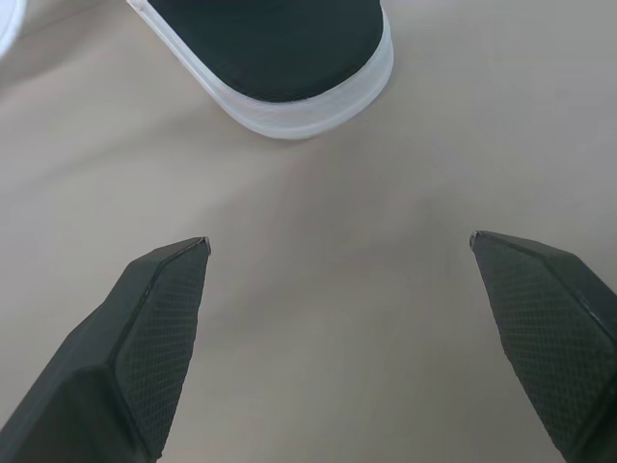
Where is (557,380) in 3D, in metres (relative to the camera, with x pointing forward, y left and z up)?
(0.068, -0.045, -0.027)

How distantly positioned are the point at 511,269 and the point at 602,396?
3.0cm

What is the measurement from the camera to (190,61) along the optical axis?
0.15 m

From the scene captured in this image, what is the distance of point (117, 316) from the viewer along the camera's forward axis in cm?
6.2

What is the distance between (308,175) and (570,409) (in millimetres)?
106

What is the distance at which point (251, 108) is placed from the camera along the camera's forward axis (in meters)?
0.14

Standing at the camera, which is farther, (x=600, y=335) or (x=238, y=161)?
(x=238, y=161)

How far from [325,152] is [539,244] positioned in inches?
3.40

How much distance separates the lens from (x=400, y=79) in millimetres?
154

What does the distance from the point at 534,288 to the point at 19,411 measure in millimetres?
88

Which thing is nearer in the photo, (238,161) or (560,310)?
(560,310)

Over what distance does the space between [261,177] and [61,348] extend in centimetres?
10.0

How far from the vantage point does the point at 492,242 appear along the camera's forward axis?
0.303 feet

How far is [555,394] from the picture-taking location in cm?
6.9

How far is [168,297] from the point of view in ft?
0.24

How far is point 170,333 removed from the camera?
7.4cm

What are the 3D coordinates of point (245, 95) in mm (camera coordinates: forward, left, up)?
(139, 23, 50)

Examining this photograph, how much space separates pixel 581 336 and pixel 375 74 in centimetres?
11.2

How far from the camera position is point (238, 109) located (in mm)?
144

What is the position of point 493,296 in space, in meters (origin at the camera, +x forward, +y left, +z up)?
(0.093, -0.045, -0.016)

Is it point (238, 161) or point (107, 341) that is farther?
point (238, 161)
